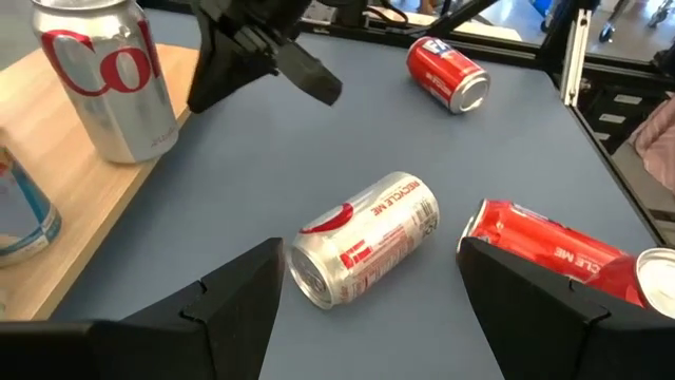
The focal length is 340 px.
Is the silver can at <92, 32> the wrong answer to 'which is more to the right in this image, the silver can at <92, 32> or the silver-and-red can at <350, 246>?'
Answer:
yes
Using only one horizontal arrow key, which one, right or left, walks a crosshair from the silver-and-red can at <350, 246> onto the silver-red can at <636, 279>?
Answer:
right
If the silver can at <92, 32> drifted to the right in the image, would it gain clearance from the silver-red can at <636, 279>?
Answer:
no
